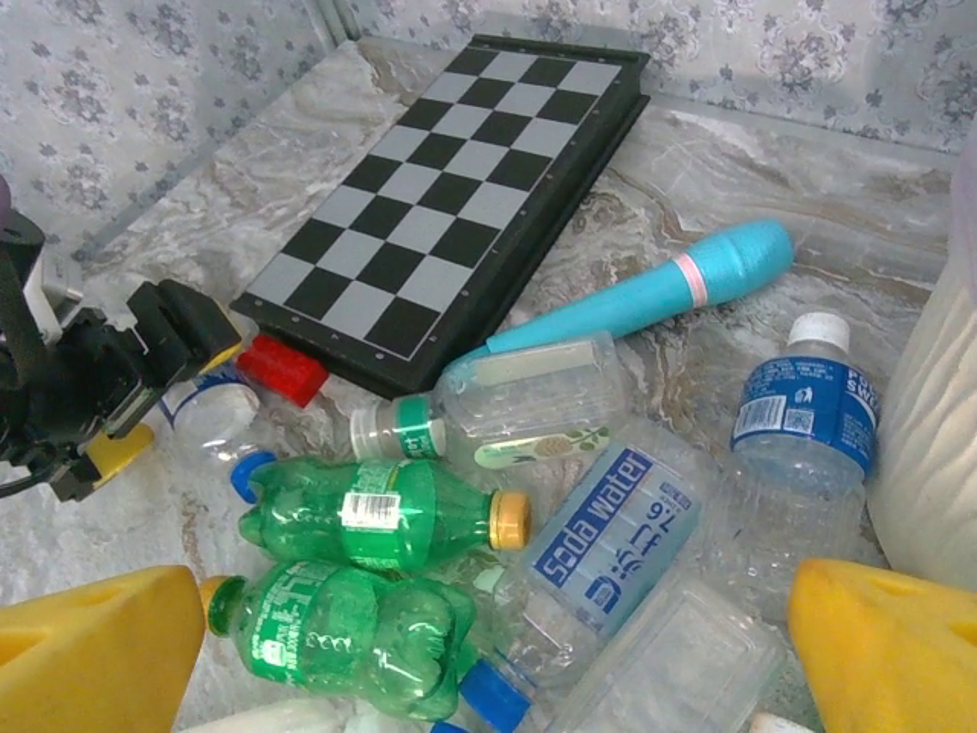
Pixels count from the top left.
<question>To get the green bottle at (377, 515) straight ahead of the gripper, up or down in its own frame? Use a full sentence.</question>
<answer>For pointing at the green bottle at (377, 515), the required vertical shift in the tool frame is down.</answer>
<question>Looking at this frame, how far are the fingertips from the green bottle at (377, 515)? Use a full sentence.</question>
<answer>The gap from the gripper tips to the green bottle at (377, 515) is around 0.223 m.</answer>
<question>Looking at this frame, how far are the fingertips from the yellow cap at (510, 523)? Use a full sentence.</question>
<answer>The gap from the gripper tips to the yellow cap at (510, 523) is around 0.216 m.</answer>
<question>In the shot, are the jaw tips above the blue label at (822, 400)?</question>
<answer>No.</answer>
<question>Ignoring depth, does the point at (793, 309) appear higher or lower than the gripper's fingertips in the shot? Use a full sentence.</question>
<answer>In the shot, the point at (793, 309) appears higher than the gripper's fingertips.</answer>
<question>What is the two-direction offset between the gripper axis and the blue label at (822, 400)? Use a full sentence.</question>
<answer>To center the blue label at (822, 400) on the tool axis, the gripper moves 0.158 m to the right and 0.063 m down.</answer>
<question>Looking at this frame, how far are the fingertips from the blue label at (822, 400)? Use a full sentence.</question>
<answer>The gap from the gripper tips to the blue label at (822, 400) is around 0.246 m.</answer>
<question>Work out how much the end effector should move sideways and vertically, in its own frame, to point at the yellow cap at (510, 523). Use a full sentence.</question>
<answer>The alignment correction needed for the yellow cap at (510, 523) in the gripper frame is 0.010 m to the right and 0.130 m down.</answer>
